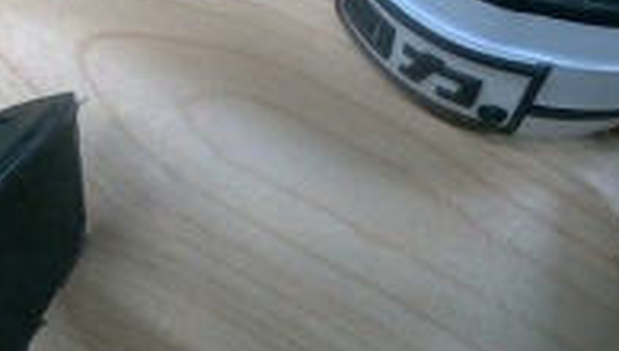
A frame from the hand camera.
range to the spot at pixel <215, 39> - 0.117 meters.
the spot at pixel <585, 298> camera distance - 0.103 meters.
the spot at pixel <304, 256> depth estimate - 0.104 meters.
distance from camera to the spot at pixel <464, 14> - 0.091 meters.
